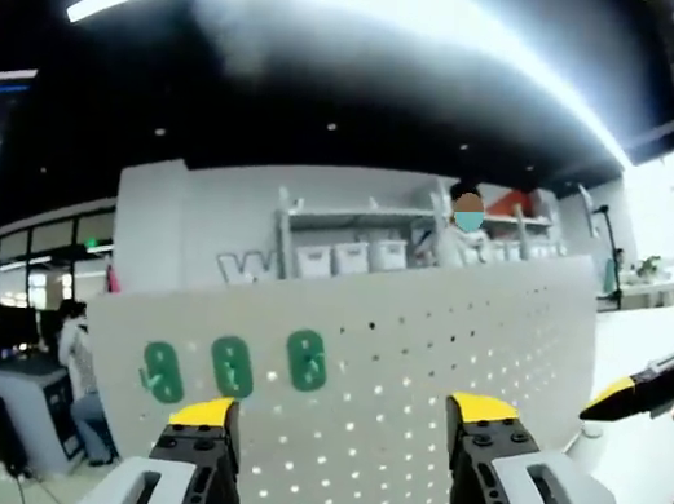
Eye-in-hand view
[request] How far does the camera sit from pixel 432,73? Round it.
[reply] 1.8 m
[request] Tell me the distance between the camera and pixel 181,216. Round it.
[reply] 2.4 m
[request] What's the camera depth reading for pixel 441,423? Round it.
[reply] 0.2 m
[request] For pixel 155,247 and pixel 414,371, whose distance to the camera is larger?
[reply] pixel 155,247
[request] Which is closer to where the photo was taken from, pixel 497,208 or pixel 428,123?
[reply] pixel 428,123
